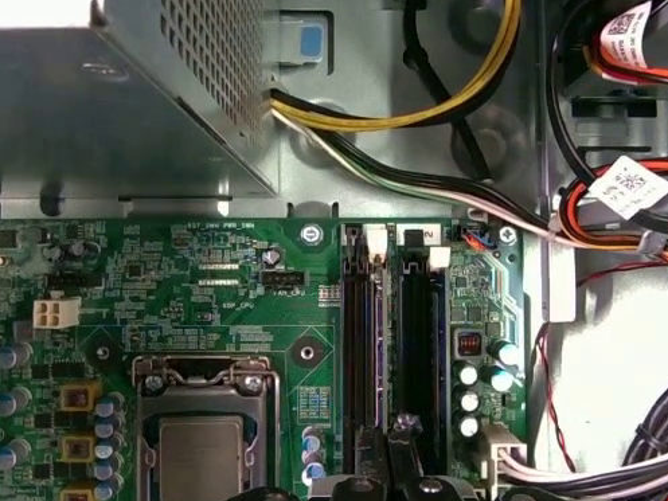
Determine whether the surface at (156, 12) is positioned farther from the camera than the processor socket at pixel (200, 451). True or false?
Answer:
False
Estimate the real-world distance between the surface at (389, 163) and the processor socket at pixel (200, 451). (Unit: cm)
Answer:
About 12.7 cm
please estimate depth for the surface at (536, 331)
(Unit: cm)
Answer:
About 20.4 cm
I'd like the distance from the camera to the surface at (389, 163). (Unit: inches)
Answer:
About 8.1 in
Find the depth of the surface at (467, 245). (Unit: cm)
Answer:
About 19.6 cm
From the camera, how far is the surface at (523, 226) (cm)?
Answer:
About 18.7 cm
